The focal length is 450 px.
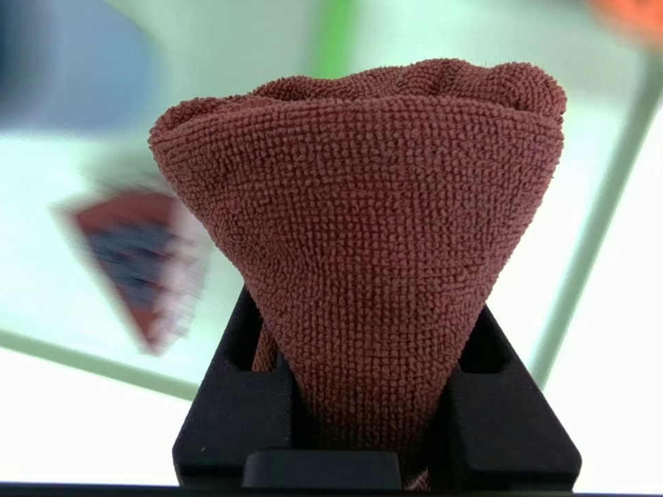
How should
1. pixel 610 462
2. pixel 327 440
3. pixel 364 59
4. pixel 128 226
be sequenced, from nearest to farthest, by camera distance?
pixel 327 440, pixel 128 226, pixel 364 59, pixel 610 462

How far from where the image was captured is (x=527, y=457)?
2.68 inches

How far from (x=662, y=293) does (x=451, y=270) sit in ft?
0.810

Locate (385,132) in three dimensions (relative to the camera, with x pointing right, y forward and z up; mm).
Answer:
(8, 67, 17)

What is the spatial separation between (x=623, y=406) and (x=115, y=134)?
341mm

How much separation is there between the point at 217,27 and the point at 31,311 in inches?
8.50

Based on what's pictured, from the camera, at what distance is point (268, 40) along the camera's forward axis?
0.796 ft

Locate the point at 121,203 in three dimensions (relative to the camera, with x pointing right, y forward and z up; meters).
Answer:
(-0.105, 0.218, 0.023)

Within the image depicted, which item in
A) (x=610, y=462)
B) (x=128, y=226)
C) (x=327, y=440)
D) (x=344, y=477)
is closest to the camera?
(x=344, y=477)

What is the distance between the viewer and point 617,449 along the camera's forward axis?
0.276 metres

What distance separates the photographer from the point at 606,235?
9.88 inches

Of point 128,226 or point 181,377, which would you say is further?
point 181,377

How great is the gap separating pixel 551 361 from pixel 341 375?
23.2cm

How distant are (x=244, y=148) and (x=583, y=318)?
255 millimetres

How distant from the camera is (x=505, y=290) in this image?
261 millimetres

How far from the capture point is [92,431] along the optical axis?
30.0cm

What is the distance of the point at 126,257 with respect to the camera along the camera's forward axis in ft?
0.722

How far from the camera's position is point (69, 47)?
0.510 ft

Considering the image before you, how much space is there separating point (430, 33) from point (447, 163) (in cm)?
19.8

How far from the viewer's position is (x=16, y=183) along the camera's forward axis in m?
0.267

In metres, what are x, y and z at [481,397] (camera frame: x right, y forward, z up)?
(0.026, 0.079, -0.026)

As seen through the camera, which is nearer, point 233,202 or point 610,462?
point 233,202

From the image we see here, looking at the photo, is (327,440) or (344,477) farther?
(327,440)
